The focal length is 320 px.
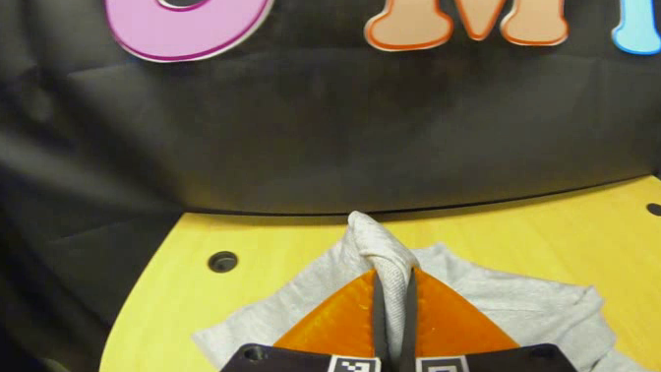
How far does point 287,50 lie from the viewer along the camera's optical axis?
1.122 feet

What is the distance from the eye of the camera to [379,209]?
1.717 feet

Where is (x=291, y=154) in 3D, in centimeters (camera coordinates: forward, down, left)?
(44.9, -5.0, 5.6)

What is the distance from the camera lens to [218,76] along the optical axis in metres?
0.363

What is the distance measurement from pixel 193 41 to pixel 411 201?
423 mm

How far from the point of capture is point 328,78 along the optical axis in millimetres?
369

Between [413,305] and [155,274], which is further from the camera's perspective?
[155,274]

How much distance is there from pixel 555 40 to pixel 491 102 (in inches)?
5.74

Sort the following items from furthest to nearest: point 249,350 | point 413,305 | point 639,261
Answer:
1. point 639,261
2. point 413,305
3. point 249,350

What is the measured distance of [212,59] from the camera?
13.63 inches

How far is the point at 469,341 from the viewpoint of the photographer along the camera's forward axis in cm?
8.4

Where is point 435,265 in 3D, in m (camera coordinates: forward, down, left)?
(0.398, 0.126, -0.135)

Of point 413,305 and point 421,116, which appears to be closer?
point 413,305

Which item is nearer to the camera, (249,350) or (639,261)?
(249,350)

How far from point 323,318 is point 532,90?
17.38 inches

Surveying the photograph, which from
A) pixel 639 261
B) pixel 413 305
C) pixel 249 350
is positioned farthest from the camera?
pixel 639 261

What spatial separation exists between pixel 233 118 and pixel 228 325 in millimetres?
300

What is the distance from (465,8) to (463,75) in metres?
0.103

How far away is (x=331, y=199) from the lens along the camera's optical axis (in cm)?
50.7

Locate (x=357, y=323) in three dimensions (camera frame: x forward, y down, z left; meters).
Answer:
(0.102, 0.055, -0.007)

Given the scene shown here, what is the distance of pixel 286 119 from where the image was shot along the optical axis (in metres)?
0.409

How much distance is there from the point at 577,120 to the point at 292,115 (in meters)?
0.441

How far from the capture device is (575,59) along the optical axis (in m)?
0.318
